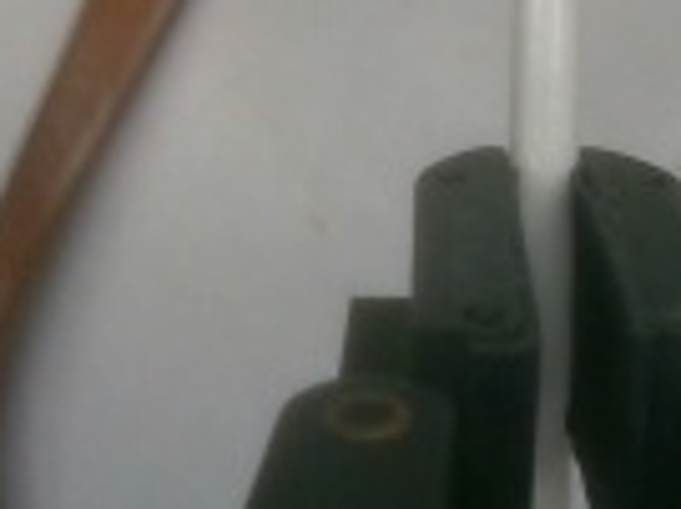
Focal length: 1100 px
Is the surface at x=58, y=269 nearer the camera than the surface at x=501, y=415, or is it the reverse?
The surface at x=501, y=415
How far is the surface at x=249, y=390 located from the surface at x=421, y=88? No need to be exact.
~5 cm
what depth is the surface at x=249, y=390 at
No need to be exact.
~17 cm
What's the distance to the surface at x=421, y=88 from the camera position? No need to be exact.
~16 cm
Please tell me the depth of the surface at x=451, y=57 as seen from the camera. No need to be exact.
~16 cm
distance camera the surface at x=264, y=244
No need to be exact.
~17 cm
